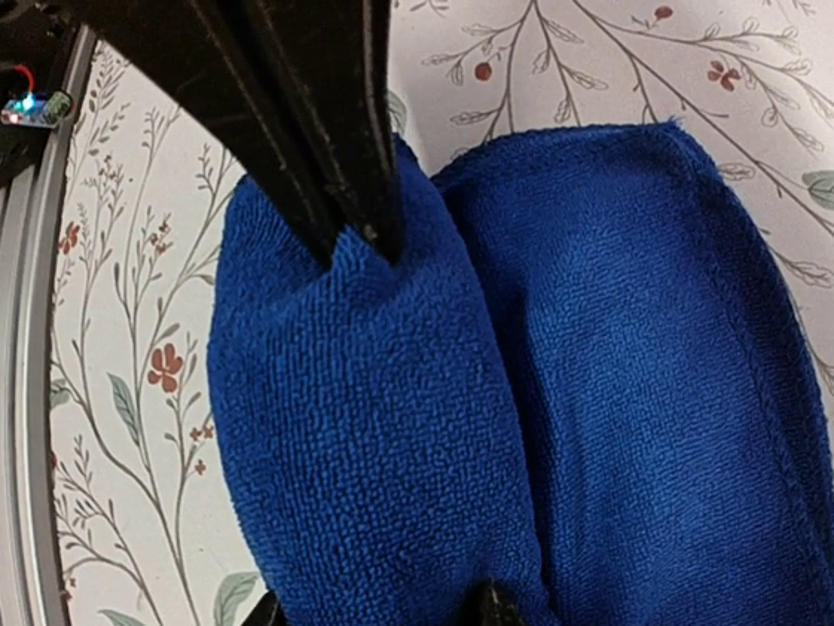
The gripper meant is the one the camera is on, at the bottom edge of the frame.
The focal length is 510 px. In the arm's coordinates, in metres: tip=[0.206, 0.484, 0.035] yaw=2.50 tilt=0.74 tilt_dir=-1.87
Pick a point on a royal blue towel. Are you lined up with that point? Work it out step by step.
Royal blue towel: at (369, 437)
Where the gripper would land if it went straight down: (383, 613)
Error right in the image ≈ 0.006 m, ignoring height (the point only appears left of the landing spot because of the viewpoint)
Error up in the image ≈ 0.035 m
Image right, in the arm's axes = (cos(yaw), sin(yaw)) = (cos(2.50), sin(2.50)) = (-0.801, 0.598)
Image up, in the arm's axes = (-sin(yaw), cos(yaw)) = (-0.598, -0.801)
Move = error right · image right + error up · image up = 0.006 · (-0.801, 0.598) + 0.035 · (-0.598, -0.801) = (-0.026, -0.024) m
Goal = tip + move = (0.206, 0.484) + (-0.026, -0.024) = (0.180, 0.460) m
Length of the move = √((-0.026)² + (-0.024)²) = 0.035 m
Lined up (within 0.02 m)? 0.035 ≥ 0.02, so no
